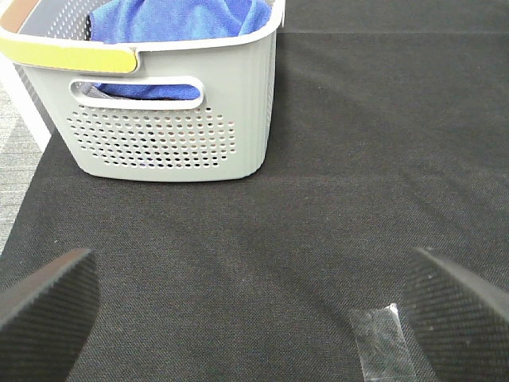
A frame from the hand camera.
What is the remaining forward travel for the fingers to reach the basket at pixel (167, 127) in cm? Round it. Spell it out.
thirty centimetres

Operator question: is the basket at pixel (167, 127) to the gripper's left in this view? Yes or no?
yes

